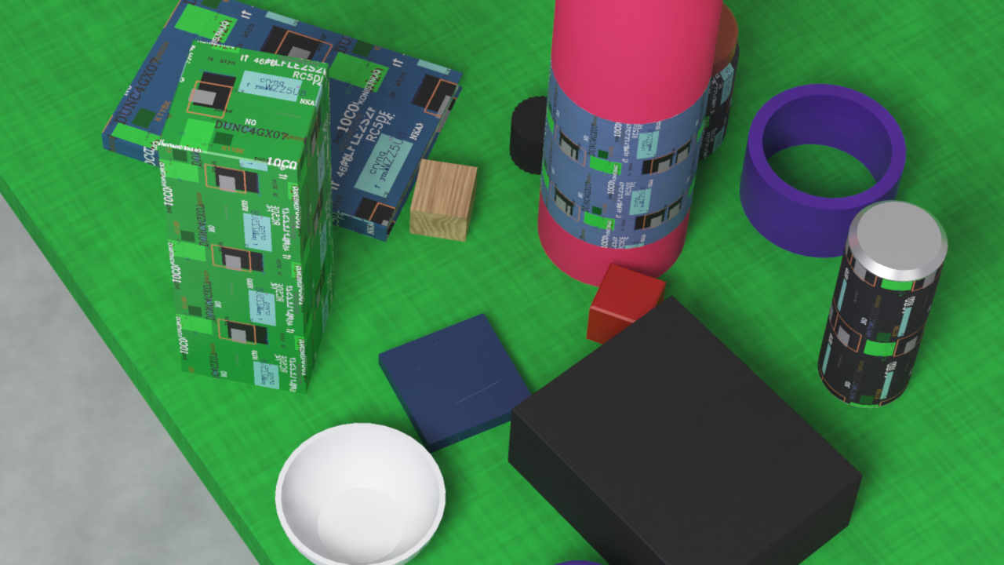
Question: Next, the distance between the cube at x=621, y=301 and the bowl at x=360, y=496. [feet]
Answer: Somewhere around 0.6ft.

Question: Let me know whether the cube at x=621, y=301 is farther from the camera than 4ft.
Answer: Yes

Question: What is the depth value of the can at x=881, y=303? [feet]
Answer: I'd estimate 4.8ft.

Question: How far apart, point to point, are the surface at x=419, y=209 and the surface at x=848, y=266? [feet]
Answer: That's roughly 0.9ft.

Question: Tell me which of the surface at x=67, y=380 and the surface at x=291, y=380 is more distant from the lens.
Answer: The surface at x=67, y=380 is the more distant one.

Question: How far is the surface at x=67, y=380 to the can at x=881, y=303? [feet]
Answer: Close to 3.6ft.

